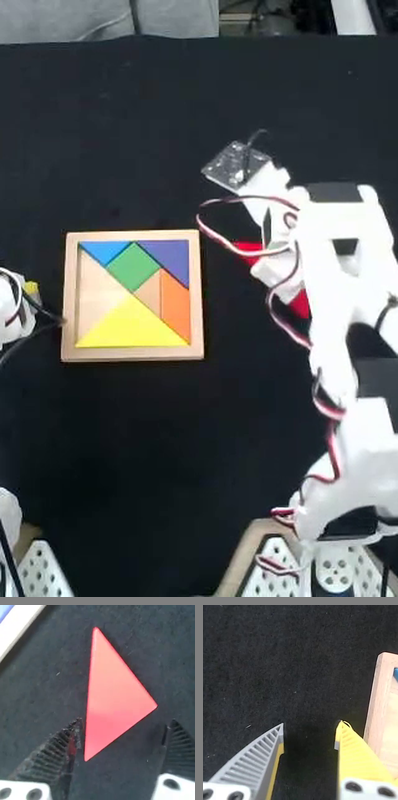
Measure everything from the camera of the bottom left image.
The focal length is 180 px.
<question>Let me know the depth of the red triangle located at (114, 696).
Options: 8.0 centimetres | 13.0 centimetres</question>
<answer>13.0 centimetres</answer>
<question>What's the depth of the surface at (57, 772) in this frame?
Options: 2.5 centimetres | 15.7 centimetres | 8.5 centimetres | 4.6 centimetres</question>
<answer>8.5 centimetres</answer>
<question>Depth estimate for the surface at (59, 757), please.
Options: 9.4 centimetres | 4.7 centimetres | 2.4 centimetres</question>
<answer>9.4 centimetres</answer>
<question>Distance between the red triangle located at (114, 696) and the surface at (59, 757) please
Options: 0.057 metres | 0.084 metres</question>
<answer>0.057 metres</answer>
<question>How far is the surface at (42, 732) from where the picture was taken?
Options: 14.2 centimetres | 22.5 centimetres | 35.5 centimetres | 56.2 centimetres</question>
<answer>14.2 centimetres</answer>
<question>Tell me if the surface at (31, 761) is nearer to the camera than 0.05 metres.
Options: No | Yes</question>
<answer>No</answer>
